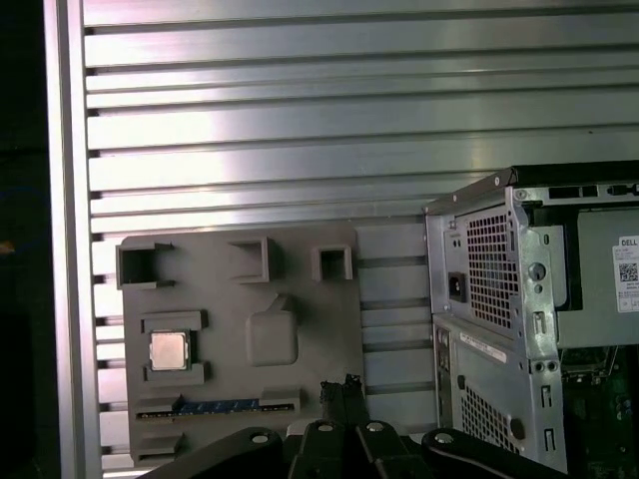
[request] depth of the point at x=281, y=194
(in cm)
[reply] 37.9 centimetres
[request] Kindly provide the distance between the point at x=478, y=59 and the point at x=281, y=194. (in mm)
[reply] 235 millimetres
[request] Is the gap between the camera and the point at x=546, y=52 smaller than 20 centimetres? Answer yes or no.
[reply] No
